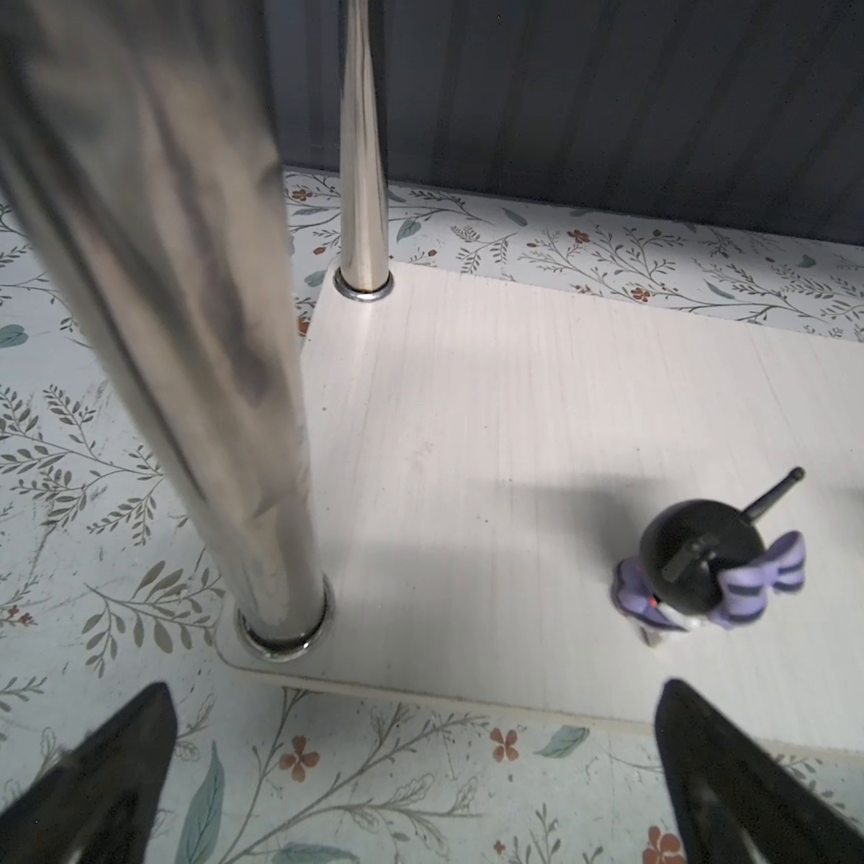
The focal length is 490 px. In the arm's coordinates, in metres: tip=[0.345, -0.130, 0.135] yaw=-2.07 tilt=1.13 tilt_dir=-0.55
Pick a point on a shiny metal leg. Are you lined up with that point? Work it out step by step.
Shiny metal leg: pixel (186, 299)
Where the gripper would land if lowered vertically: (375, 776)
Gap right in the picture ≈ -0.032 m
Gap up in the picture ≈ 0.025 m
Picture right, in the arm's axes = (cos(yaw), sin(yaw)) = (cos(-2.07), sin(-2.07)) = (-0.479, -0.878)
Picture up, in the arm's axes = (-sin(yaw), cos(yaw)) = (0.878, -0.479)
Move = gap right × picture right + gap up × picture up = -0.032 × (-0.479, -0.878) + 0.025 × (0.878, -0.479) = (0.037, 0.016) m
Target = tip + move = (0.345, -0.130) + (0.037, 0.016) = (0.382, -0.114) m
Length of the move = √(0.037² + 0.016²) = 0.040 m
Lined up (within 0.02 m)? 0.040 ≥ 0.02, so no
